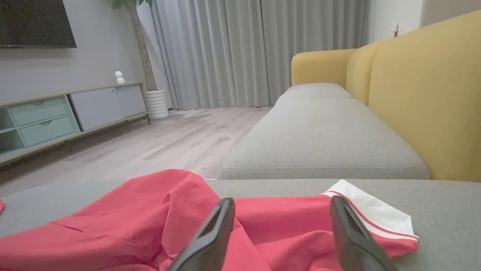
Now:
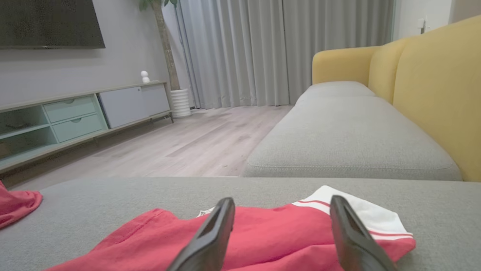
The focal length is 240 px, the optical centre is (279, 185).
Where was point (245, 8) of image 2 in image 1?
[223, 9]
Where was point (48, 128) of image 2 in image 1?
[15, 132]
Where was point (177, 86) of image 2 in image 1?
[154, 86]
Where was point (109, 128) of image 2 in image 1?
[81, 131]
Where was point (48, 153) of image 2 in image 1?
[15, 158]
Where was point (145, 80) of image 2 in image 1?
[120, 80]
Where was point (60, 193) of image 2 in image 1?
[23, 201]
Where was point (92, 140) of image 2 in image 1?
[63, 144]
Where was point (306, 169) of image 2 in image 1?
[281, 171]
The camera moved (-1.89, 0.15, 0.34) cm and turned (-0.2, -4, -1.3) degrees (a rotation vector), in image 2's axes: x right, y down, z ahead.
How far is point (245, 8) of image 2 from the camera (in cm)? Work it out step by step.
Match in image 1: (223, 9)
Lens distortion: small
Without the rotation = (223, 9) rotated by (0.2, 4, 1.3) degrees = (244, 9)
Parallax in x = 244 − 245 = -1 px, too small to triangulate
Estimated depth ≈ 335.0 cm
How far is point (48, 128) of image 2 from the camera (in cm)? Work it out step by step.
Match in image 1: (15, 132)
Lens distortion: too large to triangulate
Estimated depth ≈ 173.7 cm
